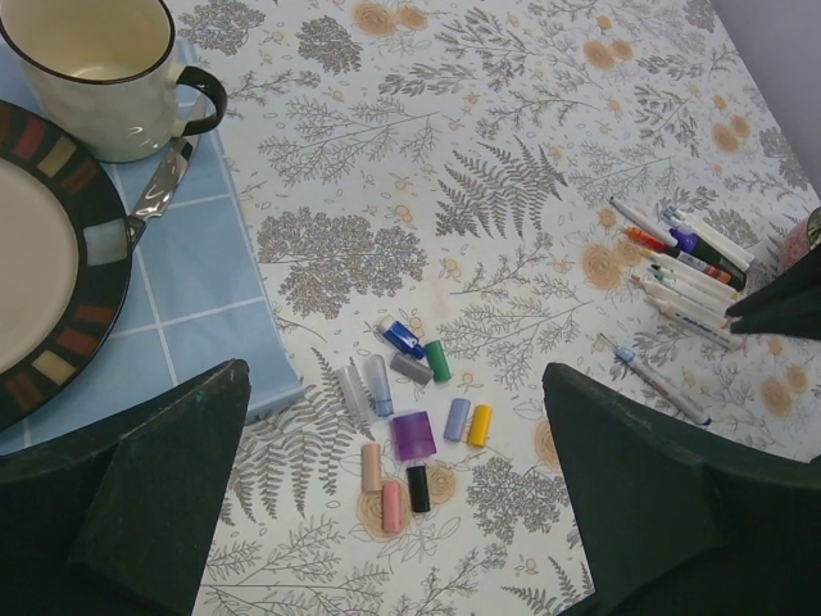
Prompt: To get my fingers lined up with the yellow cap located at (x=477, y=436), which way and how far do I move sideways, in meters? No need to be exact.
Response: 0.06 meters right

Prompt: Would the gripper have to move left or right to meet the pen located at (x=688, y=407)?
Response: Right

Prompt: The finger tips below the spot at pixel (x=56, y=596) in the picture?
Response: No

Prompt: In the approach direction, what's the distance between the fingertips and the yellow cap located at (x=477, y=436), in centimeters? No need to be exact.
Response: Around 8 centimeters

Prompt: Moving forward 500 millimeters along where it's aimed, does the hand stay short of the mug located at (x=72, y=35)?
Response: No

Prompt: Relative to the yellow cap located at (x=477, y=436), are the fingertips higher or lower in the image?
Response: Higher

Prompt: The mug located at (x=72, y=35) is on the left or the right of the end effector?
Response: Left

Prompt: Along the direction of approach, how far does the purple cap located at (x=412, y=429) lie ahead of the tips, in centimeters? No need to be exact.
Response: Around 8 centimeters

